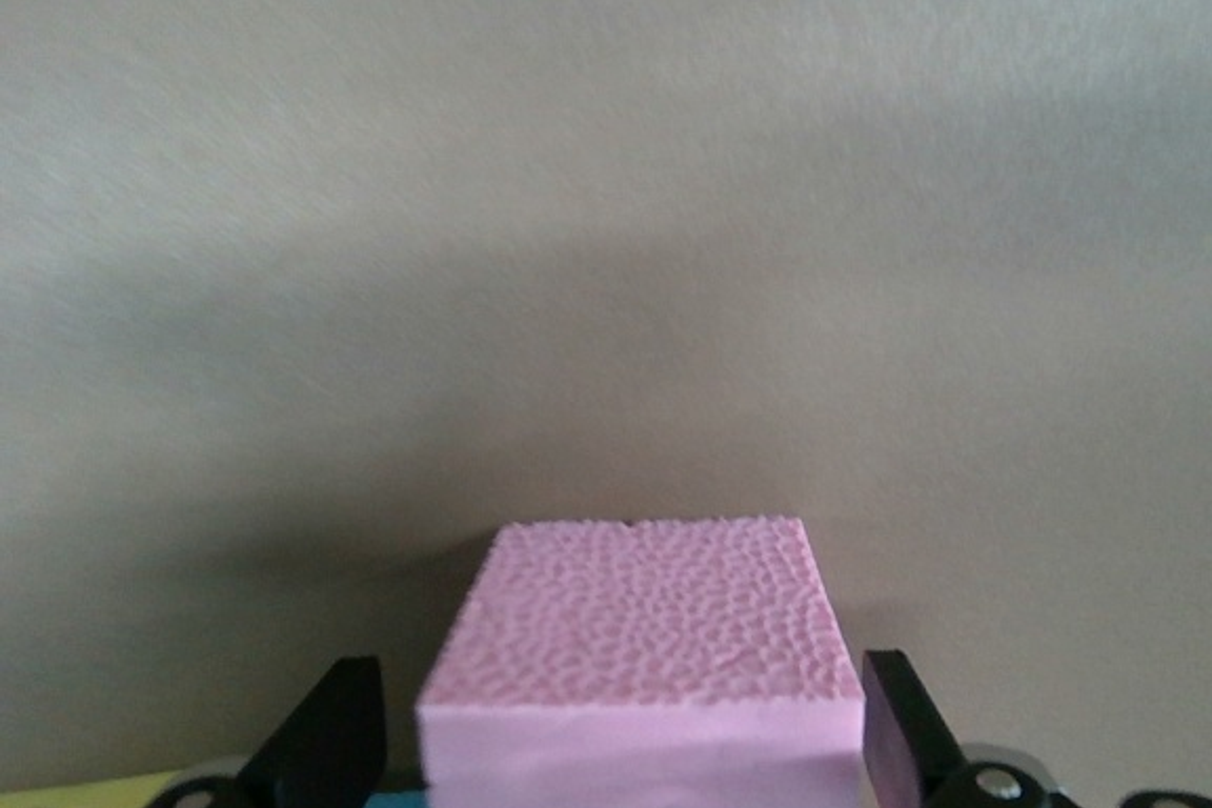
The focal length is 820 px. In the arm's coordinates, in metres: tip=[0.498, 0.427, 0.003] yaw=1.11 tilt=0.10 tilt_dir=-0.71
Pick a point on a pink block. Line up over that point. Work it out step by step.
Pink block: at (642, 644)
Going straight down, the gripper lands at: (627, 643)
Gap right in the image ≈ 0.007 m
Gap up in the image ≈ 0.027 m
Image right, in the arm's axes = (cos(yaw), sin(yaw)) = (cos(1.11), sin(1.11)) = (0.445, 0.896)
Image up, in the arm's axes = (-sin(yaw), cos(yaw)) = (-0.896, 0.445)
Move = gap right · image right + gap up · image up = 0.007 · (0.445, 0.896) + 0.027 · (-0.896, 0.445) = (-0.021, 0.018) m
Target = tip + move = (0.498, 0.427) + (-0.021, 0.018) = (0.477, 0.445) m
Distance to move = √((-0.021)² + 0.018²) = 0.028 m
Lined up already (within 0.02 m)? 0.028 ≥ 0.02, so no
